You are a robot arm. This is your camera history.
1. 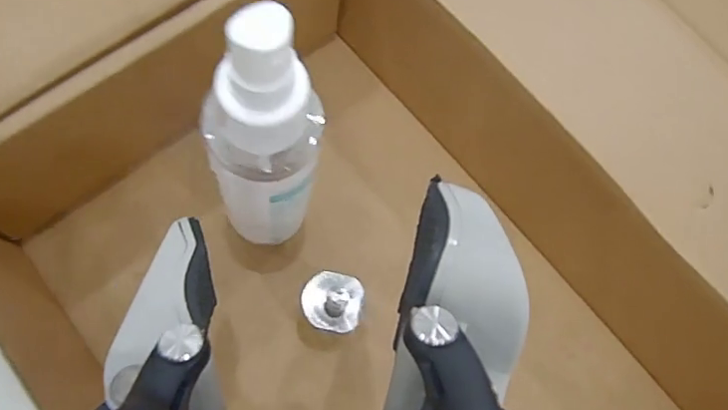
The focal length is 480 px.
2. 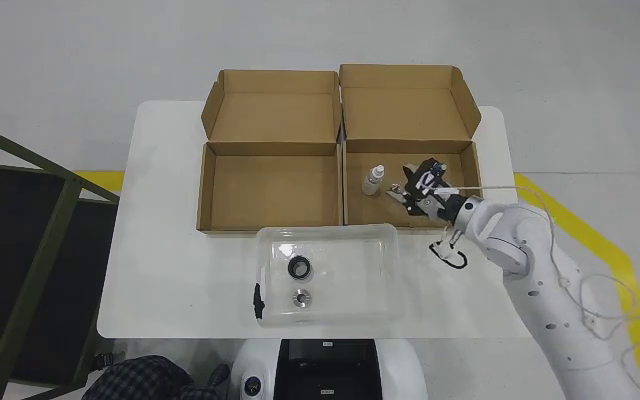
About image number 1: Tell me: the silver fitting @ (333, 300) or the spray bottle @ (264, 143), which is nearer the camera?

The spray bottle

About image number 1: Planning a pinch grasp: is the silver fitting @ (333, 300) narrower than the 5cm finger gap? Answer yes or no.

Yes

